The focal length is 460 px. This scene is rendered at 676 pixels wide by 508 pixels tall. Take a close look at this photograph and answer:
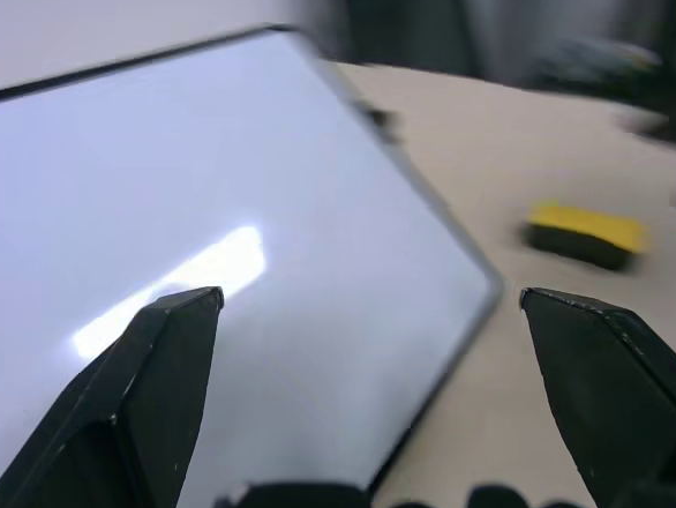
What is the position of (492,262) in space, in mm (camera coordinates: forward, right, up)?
(283, 96, -6)

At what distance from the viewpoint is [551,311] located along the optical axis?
0.093m

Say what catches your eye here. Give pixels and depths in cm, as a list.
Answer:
- eraser (586,232): 28.4 cm

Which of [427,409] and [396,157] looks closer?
[427,409]

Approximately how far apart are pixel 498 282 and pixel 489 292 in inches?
0.56

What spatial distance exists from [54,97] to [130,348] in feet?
0.494

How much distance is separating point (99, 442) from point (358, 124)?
0.754ft

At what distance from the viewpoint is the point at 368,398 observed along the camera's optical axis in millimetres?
189

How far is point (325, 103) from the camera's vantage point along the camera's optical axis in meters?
0.254

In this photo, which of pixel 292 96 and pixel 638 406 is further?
pixel 292 96

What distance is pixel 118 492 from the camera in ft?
0.201

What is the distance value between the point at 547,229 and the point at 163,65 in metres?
0.244

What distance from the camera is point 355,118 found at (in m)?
0.262

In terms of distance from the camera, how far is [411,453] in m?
0.188

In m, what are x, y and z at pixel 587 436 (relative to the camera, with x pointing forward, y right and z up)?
(0.078, 0.044, -0.032)

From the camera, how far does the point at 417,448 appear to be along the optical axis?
189mm

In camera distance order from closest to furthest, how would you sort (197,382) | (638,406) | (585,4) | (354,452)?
1. (638,406)
2. (197,382)
3. (354,452)
4. (585,4)

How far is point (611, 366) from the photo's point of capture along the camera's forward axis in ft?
0.237
